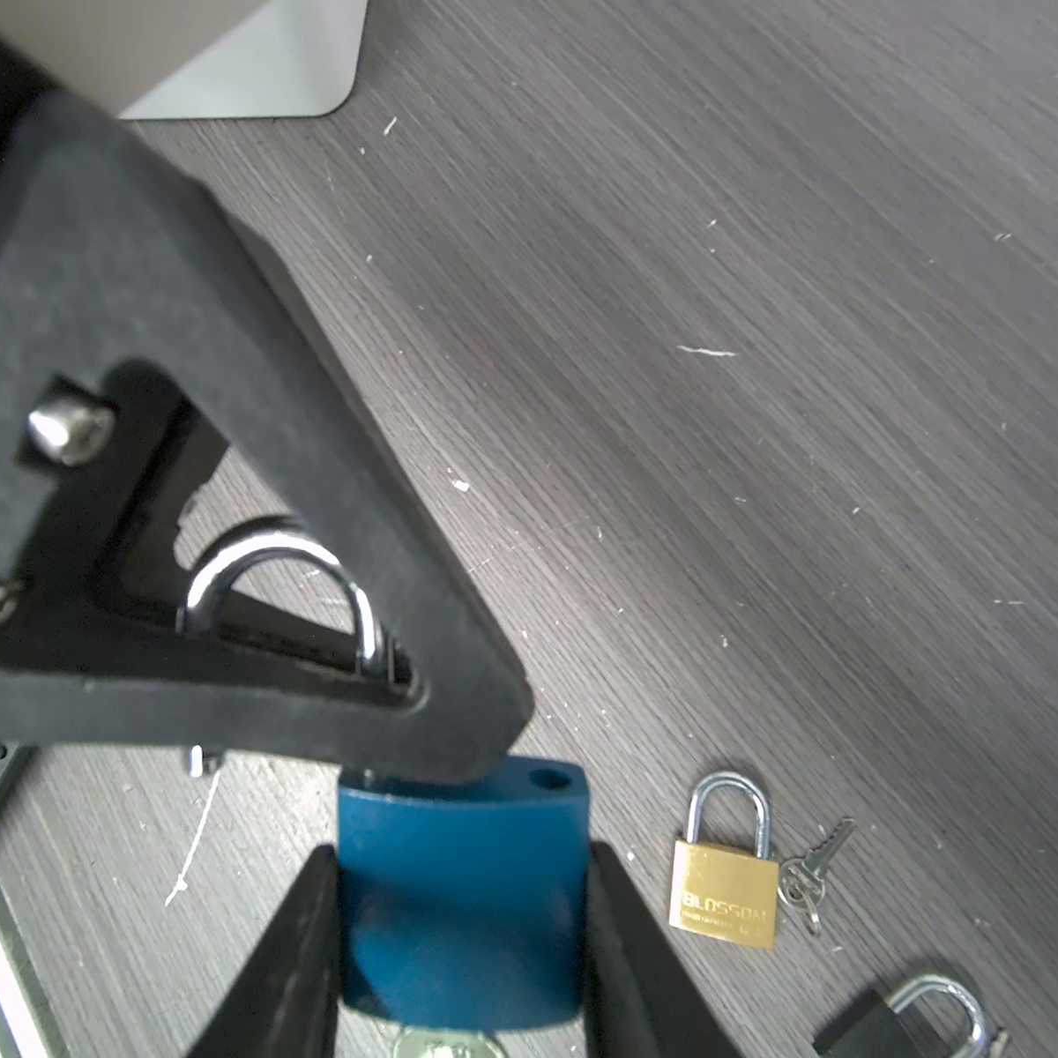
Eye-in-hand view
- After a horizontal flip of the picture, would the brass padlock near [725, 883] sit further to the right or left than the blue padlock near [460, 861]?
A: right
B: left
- B
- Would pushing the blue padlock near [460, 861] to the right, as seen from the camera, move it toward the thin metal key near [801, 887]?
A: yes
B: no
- A
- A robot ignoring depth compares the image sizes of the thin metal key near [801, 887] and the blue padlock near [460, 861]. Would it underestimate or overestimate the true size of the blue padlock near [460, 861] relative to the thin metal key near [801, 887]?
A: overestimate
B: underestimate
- A
